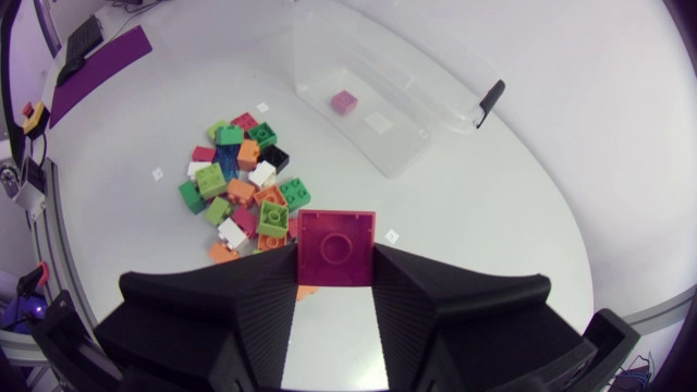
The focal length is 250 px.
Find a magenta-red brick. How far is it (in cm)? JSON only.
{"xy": [334, 249], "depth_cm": 10.2}
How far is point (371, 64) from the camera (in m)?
0.22
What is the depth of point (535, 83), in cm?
40.7
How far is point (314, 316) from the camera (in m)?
0.26
